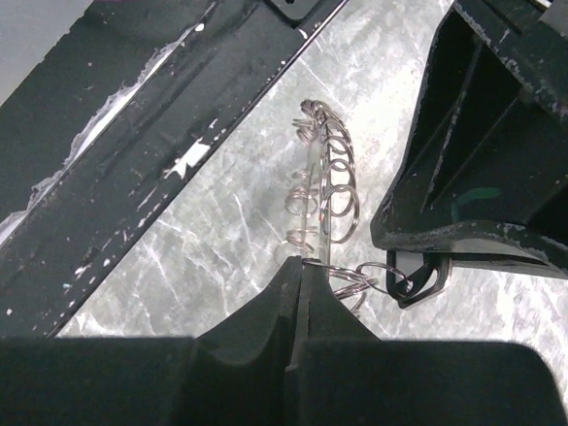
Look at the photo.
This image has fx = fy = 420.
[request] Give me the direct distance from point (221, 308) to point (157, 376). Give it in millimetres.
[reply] Straight line: 297mm.
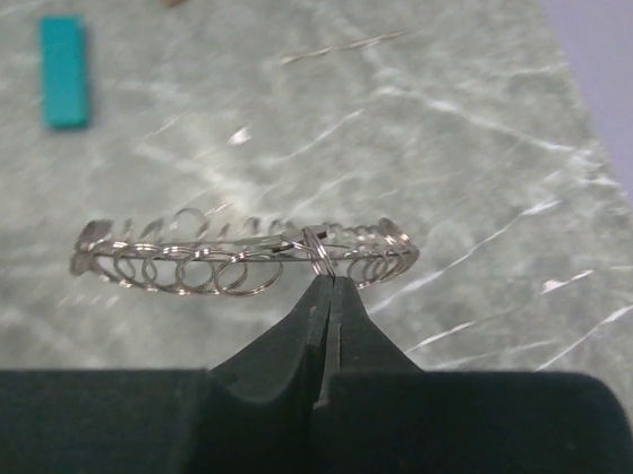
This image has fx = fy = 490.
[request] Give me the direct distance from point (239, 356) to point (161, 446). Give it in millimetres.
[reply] Straight line: 58mm.
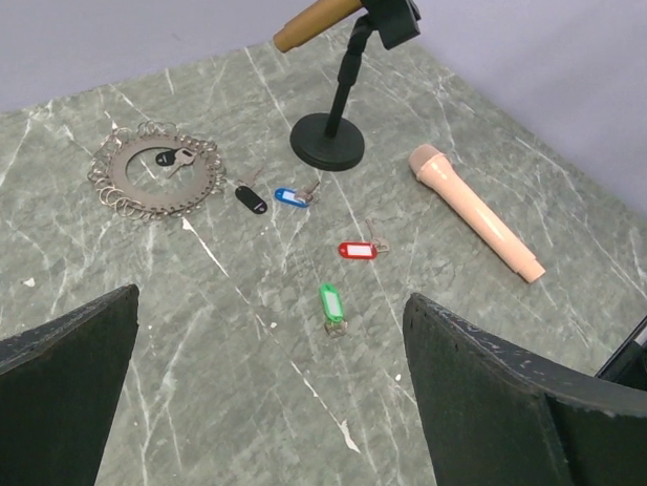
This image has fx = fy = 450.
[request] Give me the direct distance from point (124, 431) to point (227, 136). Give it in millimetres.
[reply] Straight line: 407mm.
